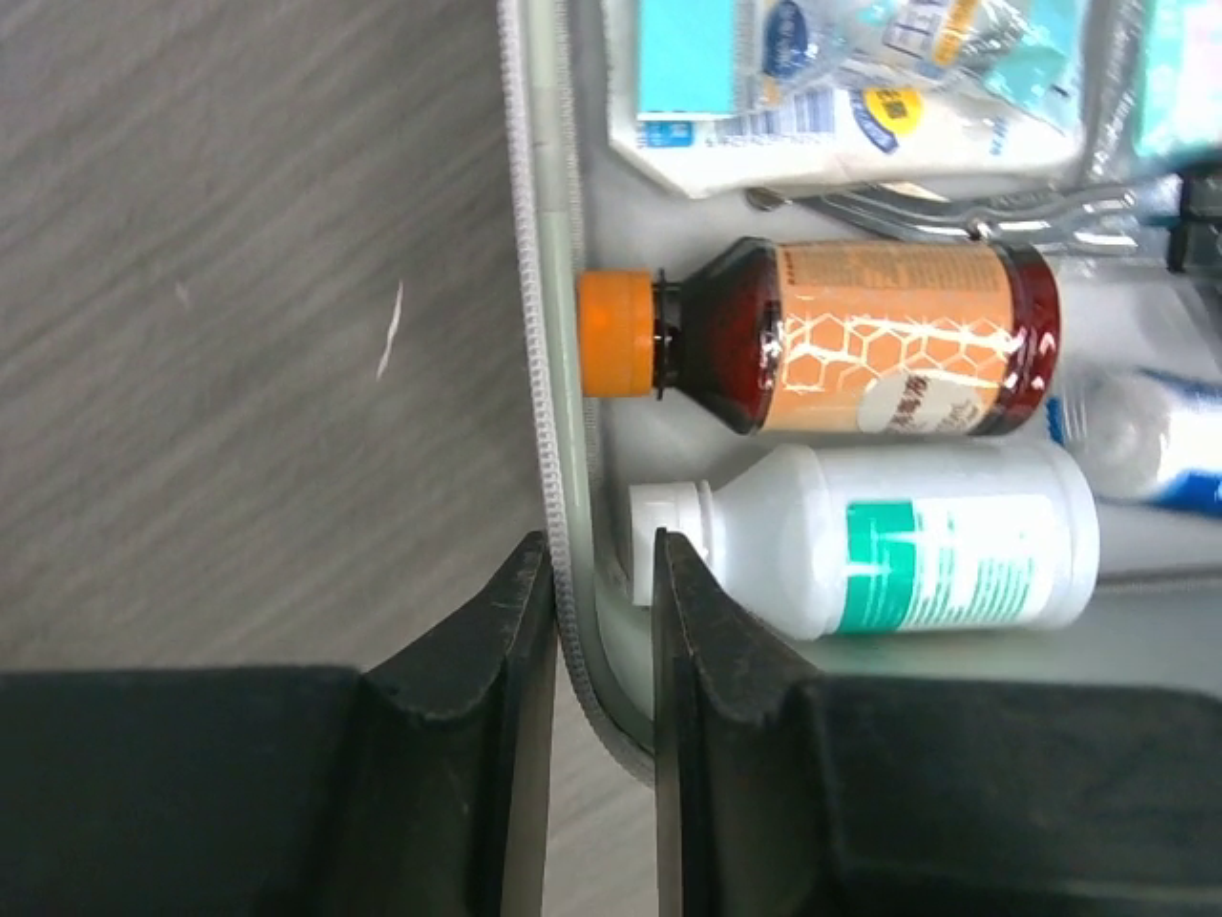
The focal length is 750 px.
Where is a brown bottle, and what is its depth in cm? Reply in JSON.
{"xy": [816, 335], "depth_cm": 15.5}
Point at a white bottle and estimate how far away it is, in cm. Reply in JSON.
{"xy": [871, 539], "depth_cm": 16.2}
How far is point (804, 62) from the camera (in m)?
0.164
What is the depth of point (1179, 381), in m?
0.186
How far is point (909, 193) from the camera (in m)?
0.176
